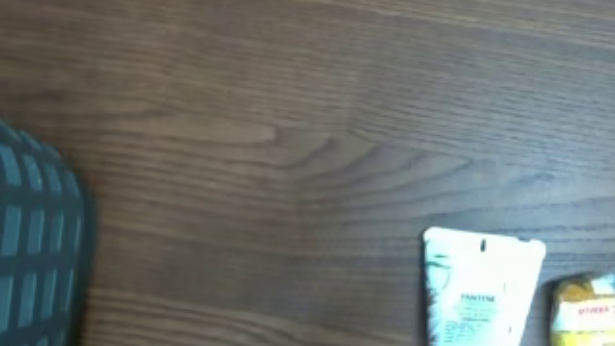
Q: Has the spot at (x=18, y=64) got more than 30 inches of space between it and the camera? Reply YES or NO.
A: NO.
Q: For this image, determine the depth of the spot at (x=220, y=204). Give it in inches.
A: 17.0 inches.
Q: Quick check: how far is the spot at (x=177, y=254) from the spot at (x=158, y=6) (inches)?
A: 6.7 inches.
